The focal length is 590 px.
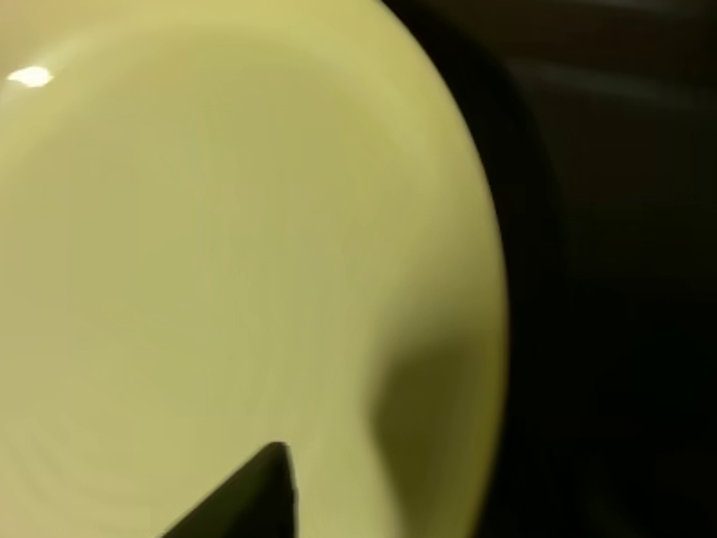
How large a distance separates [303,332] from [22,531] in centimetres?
8.8

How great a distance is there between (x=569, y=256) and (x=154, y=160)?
0.334 feet

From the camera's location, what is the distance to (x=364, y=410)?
119 millimetres

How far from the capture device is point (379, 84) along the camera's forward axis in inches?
4.87

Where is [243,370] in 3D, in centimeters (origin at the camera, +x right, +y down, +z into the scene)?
(-2.5, 2.2, 13.2)

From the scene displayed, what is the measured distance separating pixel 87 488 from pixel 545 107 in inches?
5.27

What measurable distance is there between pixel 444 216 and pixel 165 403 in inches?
3.02

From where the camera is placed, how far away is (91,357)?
0.489ft

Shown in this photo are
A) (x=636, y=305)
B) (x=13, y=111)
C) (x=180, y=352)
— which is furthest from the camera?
(x=13, y=111)

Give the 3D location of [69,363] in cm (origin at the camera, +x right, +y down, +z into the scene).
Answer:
(-7.0, 2.3, 15.2)

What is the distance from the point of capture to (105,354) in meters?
0.148

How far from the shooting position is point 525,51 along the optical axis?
12.1 cm

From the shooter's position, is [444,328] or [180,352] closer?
[444,328]

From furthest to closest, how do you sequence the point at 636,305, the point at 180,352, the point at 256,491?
the point at 180,352, the point at 636,305, the point at 256,491

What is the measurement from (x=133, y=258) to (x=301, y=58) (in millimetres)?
63

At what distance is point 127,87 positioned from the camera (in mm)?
156

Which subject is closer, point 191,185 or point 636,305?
point 636,305

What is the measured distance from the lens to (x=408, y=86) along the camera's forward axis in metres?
0.118

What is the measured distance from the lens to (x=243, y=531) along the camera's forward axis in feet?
0.223

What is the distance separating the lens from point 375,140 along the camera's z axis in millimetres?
125

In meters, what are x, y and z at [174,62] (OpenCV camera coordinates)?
(-0.045, -0.051, 0.150)

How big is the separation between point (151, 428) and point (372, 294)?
0.061 meters

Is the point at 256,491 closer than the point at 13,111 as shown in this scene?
Yes
